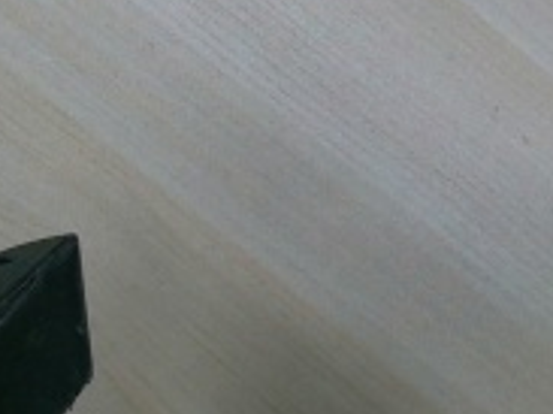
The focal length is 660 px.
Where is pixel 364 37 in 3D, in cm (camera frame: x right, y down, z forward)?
(2.1, -4.0, 15.4)

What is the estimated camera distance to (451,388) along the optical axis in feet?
0.462

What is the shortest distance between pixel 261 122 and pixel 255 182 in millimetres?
14

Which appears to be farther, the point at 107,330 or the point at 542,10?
the point at 542,10

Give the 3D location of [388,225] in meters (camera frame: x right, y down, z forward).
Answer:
(0.025, 0.004, 0.146)

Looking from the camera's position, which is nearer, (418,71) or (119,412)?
(119,412)

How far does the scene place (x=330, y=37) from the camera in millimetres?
154

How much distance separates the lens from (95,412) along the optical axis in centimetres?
13.4

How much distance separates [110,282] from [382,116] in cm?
7.0

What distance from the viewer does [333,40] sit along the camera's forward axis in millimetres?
153

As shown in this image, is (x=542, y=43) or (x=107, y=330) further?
(x=542, y=43)

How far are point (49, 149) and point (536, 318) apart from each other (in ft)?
0.372

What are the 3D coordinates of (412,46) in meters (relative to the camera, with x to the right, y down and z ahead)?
(0.033, -0.038, 0.155)

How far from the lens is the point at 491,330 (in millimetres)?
144

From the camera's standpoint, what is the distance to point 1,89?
144mm

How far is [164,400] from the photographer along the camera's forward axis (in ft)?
0.444

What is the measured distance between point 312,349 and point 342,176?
0.127 ft

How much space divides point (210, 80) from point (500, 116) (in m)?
0.069

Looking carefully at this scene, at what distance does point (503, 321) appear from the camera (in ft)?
0.475

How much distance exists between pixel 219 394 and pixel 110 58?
0.076 m

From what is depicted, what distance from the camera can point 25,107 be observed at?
0.144 metres
